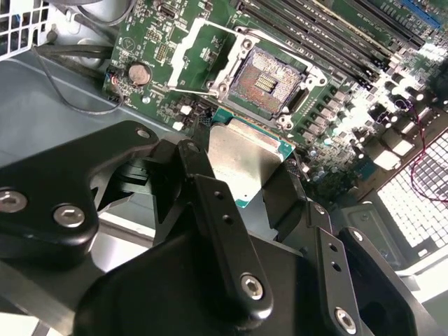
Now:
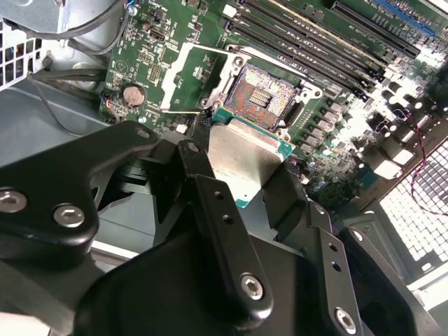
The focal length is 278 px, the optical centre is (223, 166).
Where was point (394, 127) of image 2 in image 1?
[395, 118]
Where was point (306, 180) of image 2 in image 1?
[307, 168]
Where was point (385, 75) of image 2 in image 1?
[390, 64]
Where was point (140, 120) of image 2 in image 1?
[144, 100]
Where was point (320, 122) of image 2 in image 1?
[324, 110]
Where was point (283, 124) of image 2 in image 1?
[286, 110]
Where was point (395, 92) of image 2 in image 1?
[398, 82]
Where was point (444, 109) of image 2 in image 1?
[444, 102]
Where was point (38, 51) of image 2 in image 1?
[43, 23]
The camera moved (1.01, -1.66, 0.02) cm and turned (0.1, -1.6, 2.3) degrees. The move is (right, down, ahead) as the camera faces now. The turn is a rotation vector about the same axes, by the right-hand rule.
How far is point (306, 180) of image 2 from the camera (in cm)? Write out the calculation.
In image 1: (307, 168)
Lens distortion: small
Without the rotation = (307, 168) rotated by (-0.1, 1.6, -2.3) degrees = (316, 165)
Shift in y = 165 − 180 = -15 px
Pixels from centre = 165 − 166 = -1 px
Depth = (focal length × move down − pixels from centre × move ahead) / shift = (278 × (-1.66) − (-1) × 0.02) / (-15) = (-461.48 − (-0.02)) / (-15) = -461.46 / (-15) = 30.8 cm
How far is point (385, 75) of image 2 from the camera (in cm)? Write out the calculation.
In image 1: (390, 64)
Lens distortion: small
Without the rotation = (390, 64) rotated by (-0.1, 1.6, -2.3) degrees = (396, 56)
Shift in y = 56 − 75 = -19 px
Pixels from centre = 56 − 166 = -110 px
Depth = (focal length × move down − pixels from centre × move ahead) / shift = (278 × (-1.66) − (-110) × 0.02) / (-19) = (-461.48 − (-2.2)) / (-19) = -459.28 / (-19) = 24.2 cm
